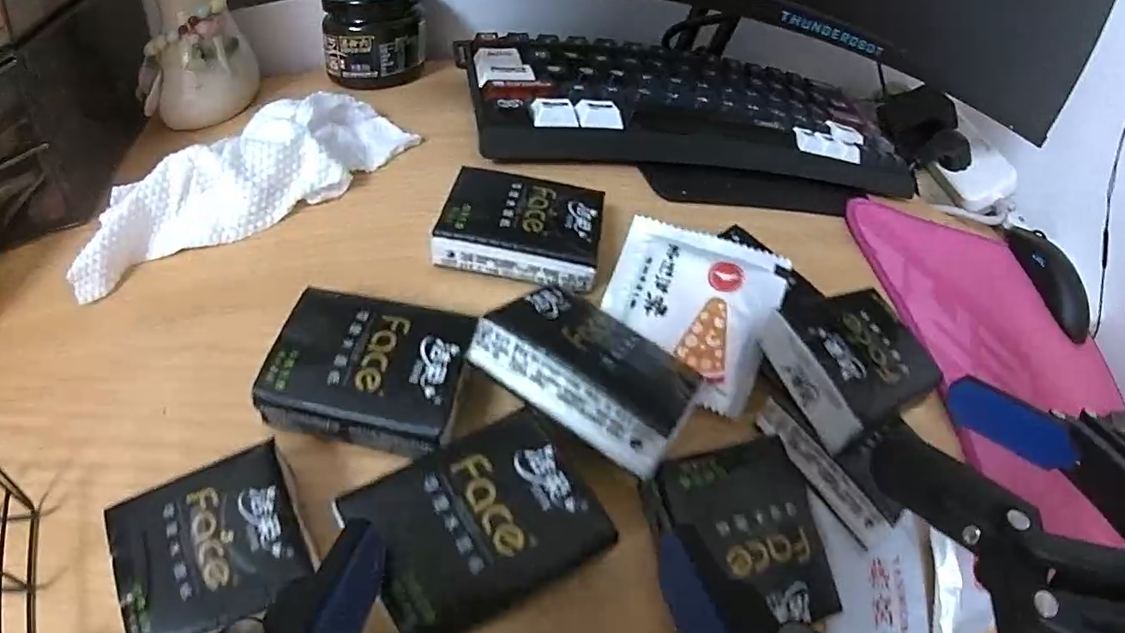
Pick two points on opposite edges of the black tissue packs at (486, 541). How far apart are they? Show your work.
Physical size ≈ 4.6 cm
Edge pixels: (438, 448), (519, 604)
Size in the image = √((519 - 438)² + (604 - 448)²) = 176 px
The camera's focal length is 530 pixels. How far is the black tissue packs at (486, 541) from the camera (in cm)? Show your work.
Depth = focal length · physical size / size in the image = 530 · 4.6 / 176 = 13.9 cm
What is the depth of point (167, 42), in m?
0.206
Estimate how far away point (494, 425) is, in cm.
14.5
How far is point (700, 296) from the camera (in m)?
0.183
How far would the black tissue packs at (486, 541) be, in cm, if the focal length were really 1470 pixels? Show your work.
Depth = focal length · physical size / size in the image = 1470 · 4.6 / 176 = 38.4 cm
